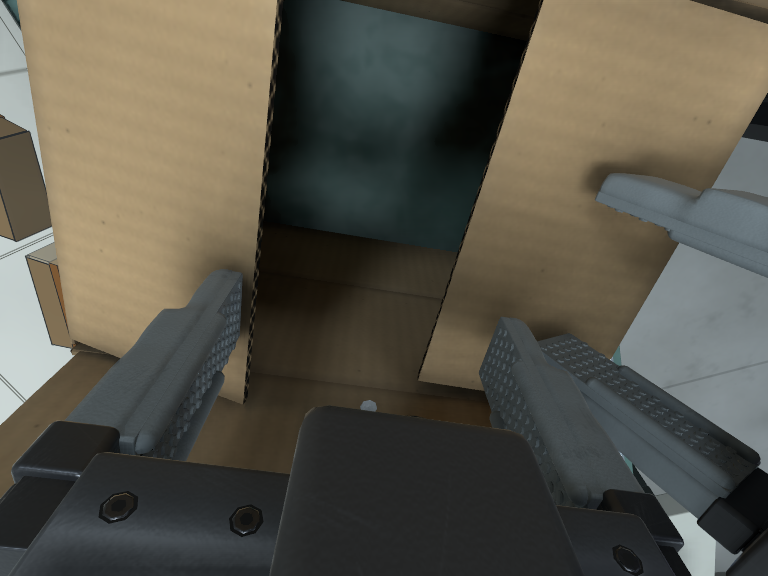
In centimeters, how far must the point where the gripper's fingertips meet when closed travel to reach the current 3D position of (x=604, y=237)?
10.0

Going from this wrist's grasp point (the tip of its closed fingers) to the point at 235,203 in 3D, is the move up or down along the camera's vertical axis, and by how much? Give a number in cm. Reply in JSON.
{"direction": "up", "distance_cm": 4.2}

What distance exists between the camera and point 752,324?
137.1 centimetres

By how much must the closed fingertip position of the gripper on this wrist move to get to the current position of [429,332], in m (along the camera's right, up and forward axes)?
(0.033, -0.012, 0.092)

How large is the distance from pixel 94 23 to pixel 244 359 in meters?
0.118

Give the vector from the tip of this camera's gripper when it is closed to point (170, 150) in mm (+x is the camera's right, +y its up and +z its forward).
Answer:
(-64, 59, -23)

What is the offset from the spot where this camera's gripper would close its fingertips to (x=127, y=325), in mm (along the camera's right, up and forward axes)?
(-101, -1, 14)

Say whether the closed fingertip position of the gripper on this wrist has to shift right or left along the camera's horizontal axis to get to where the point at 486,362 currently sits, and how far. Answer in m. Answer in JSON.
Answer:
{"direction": "right", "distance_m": 0.046}

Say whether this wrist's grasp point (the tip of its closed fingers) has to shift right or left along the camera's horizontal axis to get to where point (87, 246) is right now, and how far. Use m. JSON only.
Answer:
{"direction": "left", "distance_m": 0.109}

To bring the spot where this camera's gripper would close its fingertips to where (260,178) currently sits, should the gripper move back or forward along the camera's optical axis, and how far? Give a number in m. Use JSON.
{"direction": "back", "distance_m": 0.027}

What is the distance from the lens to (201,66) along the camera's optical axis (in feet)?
0.396

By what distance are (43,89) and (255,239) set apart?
0.280 feet

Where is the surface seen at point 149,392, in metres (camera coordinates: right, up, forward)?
(-0.051, -0.023, 0.091)

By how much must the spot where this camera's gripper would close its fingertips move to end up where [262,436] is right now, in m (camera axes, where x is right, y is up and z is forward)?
(-0.042, -0.043, 0.004)

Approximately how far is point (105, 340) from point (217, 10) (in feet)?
0.460

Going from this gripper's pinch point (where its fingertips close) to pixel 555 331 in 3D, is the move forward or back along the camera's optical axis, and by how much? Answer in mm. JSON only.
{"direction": "forward", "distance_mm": 29}

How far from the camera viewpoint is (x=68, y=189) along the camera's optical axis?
0.151 metres

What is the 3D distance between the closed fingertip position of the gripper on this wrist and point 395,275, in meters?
0.154

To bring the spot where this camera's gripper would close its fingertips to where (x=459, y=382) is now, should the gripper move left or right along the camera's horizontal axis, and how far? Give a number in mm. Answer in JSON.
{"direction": "right", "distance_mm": 42}

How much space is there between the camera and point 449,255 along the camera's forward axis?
360 millimetres
